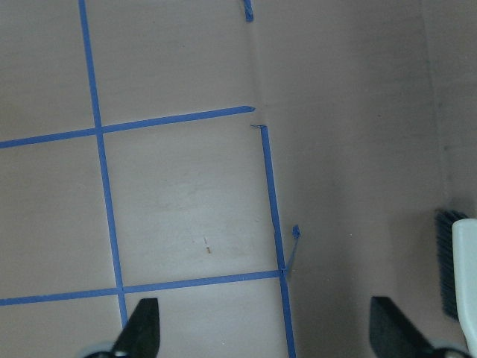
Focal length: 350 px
Ignoring left-right and up-down, how far ahead of the fingers along the tool axis is the white brush handle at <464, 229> (centimeters)? No need to be exact. Answer in JSON.
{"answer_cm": 26}

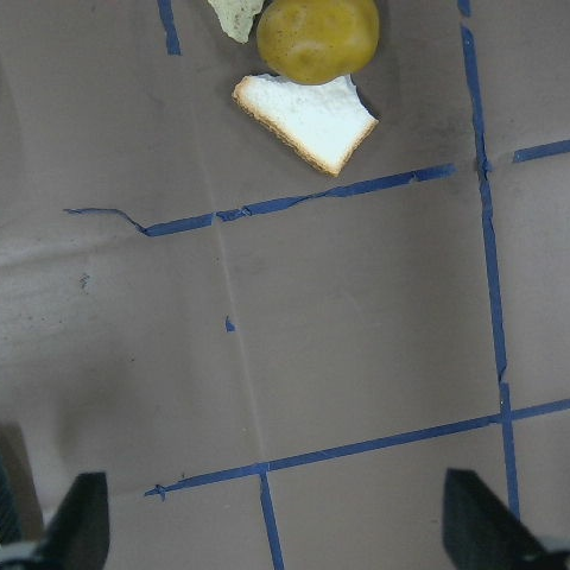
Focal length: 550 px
Ignoring left-right and up-down, how far ahead of the fingers along the tool axis is the fruit (centimeters)? No need to be exact. Answer in JSON.
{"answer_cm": 26}

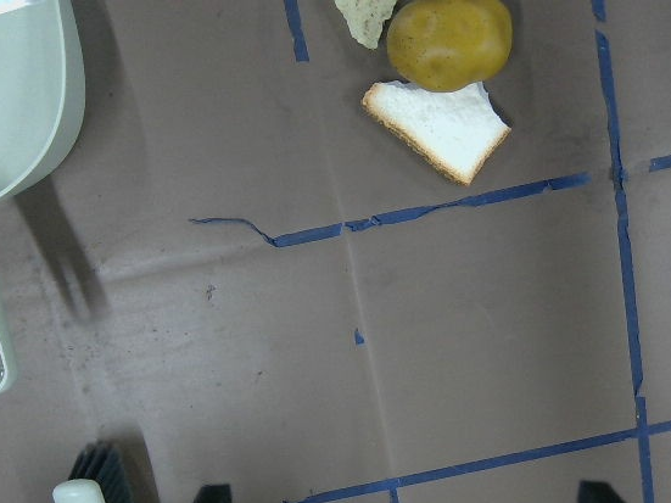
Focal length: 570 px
Ignoring left-right and up-down, how far ahead of the fingers along the tool axis is the fruit (centimeters)? No need to be exact. Answer in JSON.
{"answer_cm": 26}

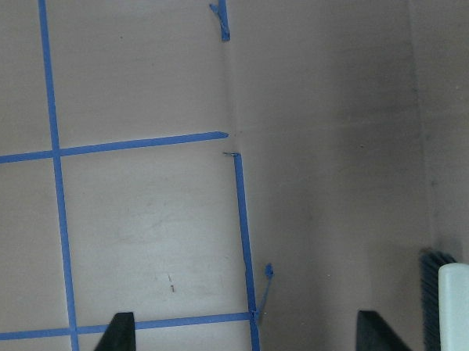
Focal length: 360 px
Ignoring left-right and up-down, how far ahead of the fingers along the tool axis is the white brush handle at <454, 273> (centimeters)? No need to be exact. Answer in JSON.
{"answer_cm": 24}

